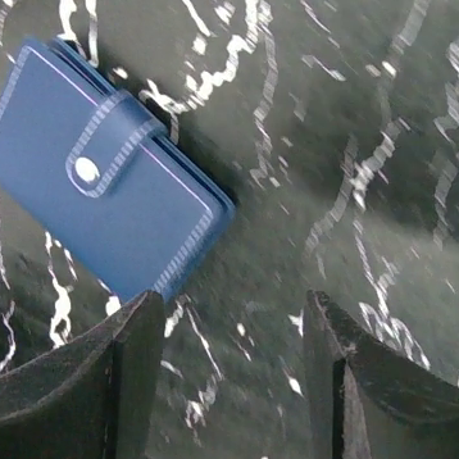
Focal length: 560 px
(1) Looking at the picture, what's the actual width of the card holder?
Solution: 10.6 centimetres.
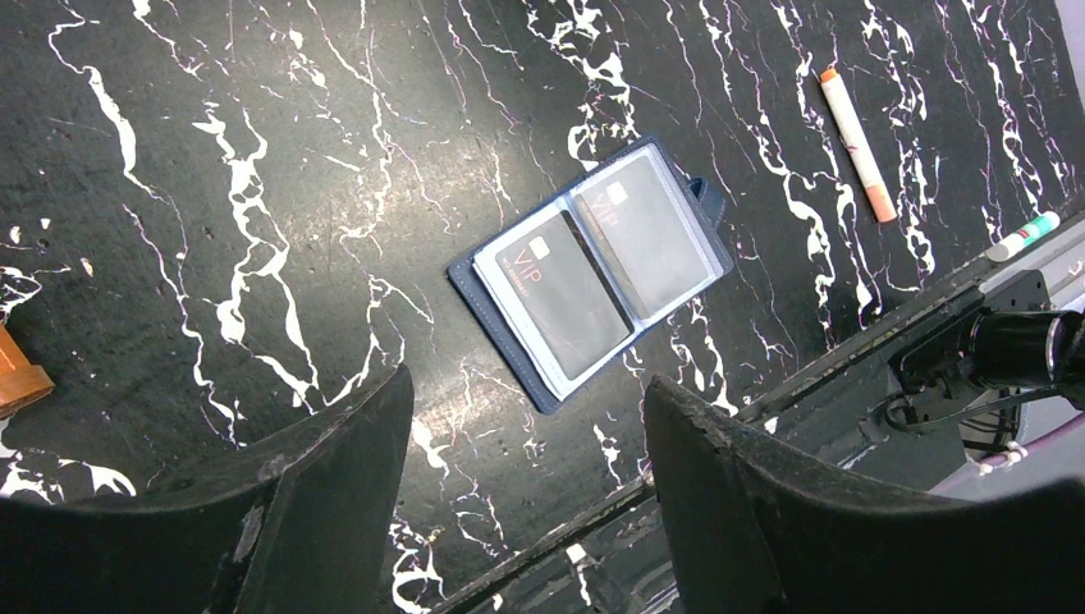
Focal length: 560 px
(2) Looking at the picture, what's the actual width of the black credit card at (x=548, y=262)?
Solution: 5.0 centimetres.
